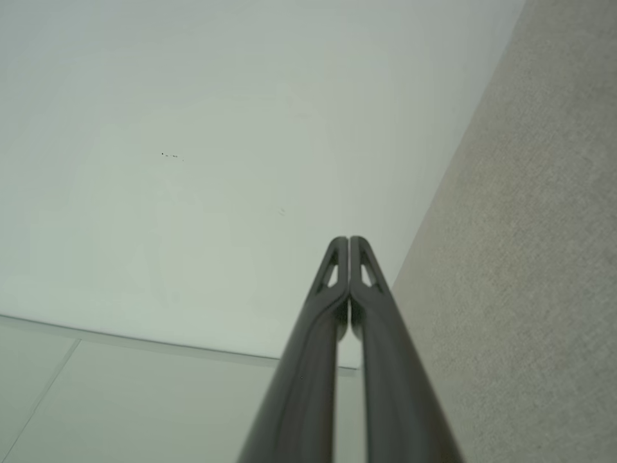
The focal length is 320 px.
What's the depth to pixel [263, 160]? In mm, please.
About 675 millimeters
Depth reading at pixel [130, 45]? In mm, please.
About 588 millimeters
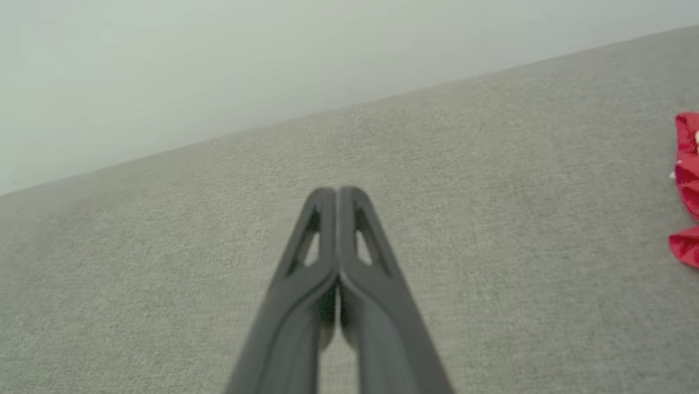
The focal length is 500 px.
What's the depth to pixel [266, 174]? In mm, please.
About 437 millimeters
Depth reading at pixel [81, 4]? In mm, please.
About 652 millimeters
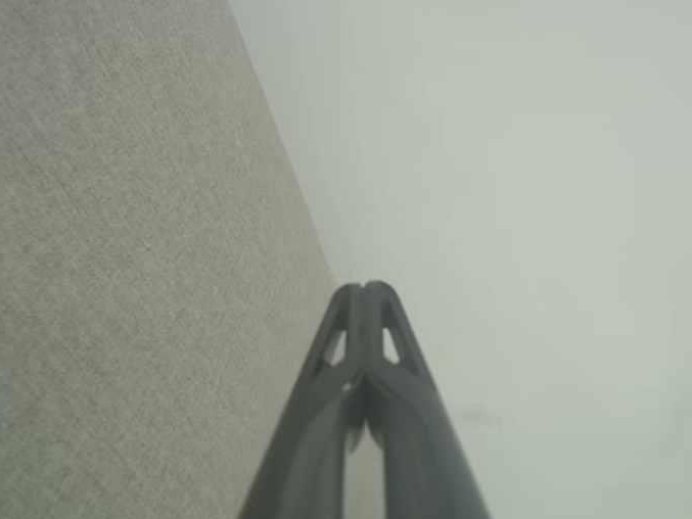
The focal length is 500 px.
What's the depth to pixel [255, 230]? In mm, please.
About 343 millimeters
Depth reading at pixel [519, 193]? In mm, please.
About 656 millimeters
